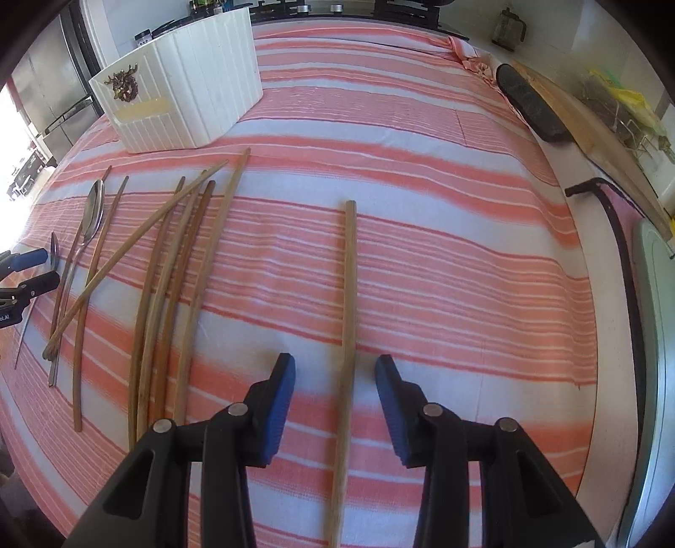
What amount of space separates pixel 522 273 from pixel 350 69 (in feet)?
1.111

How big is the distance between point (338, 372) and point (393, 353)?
2.9cm

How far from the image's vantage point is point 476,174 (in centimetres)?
17.3

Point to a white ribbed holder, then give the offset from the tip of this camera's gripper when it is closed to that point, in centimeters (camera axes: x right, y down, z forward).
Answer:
(185, 92), offset (-12.3, -20.1, 1.1)

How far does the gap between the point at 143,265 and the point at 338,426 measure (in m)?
0.166

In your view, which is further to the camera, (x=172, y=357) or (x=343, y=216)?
(x=343, y=216)

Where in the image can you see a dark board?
[527, 105]

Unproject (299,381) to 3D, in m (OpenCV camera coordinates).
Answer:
(-0.017, 0.045, 0.123)

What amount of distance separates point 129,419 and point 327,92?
0.349 meters

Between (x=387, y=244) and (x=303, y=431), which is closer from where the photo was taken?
(x=303, y=431)

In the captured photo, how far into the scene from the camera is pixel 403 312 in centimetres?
13.5

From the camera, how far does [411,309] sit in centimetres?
13.5

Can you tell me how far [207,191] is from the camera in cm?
17.0

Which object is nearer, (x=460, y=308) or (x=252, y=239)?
(x=460, y=308)

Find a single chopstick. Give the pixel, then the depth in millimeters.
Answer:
[349, 295], 139 millimeters

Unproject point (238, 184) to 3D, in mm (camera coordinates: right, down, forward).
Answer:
(-71, -80, 173)

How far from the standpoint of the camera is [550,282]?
0.130 metres

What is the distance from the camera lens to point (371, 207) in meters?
0.162

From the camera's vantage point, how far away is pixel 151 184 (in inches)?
7.12

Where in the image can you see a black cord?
(620, 235)

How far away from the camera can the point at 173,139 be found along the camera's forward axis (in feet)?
0.613
